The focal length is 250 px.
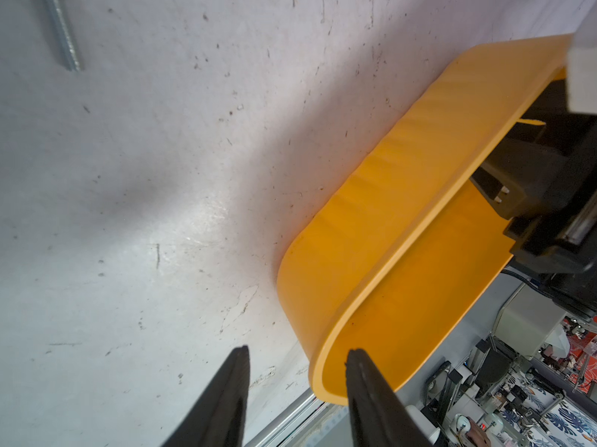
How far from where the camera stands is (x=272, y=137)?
0.413 ft

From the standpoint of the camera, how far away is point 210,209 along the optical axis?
12.6 cm

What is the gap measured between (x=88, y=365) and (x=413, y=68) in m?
0.238

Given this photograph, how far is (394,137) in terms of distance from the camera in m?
0.157

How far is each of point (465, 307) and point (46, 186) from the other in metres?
0.275

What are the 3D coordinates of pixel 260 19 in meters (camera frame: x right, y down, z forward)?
(-0.015, -0.077, 0.101)

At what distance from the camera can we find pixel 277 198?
14.3 cm

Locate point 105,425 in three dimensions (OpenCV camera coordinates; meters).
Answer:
(-0.115, 0.113, 0.152)

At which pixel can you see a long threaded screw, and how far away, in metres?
(65, 39), 0.074 metres

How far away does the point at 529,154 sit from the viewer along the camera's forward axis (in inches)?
5.00

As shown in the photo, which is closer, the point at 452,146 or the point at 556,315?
the point at 452,146

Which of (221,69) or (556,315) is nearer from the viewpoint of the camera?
(221,69)

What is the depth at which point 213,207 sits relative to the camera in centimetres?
12.6

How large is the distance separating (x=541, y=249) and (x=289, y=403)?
0.829 ft

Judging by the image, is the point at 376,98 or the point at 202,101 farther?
the point at 376,98

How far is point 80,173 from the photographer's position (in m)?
0.093

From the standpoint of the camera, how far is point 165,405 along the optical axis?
17.1cm

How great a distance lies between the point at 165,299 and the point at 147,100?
9.2 centimetres
